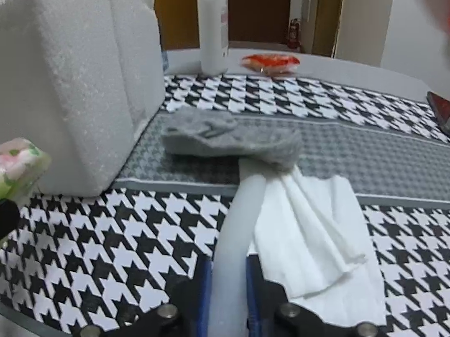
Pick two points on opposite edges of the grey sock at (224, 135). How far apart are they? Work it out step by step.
Real size ≈ 10.2 cm
Edges: (166, 128), (300, 146)
Apparent size = sqrt((300 - 166)^2 + (146 - 128)^2) = 135 px
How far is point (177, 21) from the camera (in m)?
1.640
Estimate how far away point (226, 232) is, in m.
0.143
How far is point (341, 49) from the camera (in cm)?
155.9
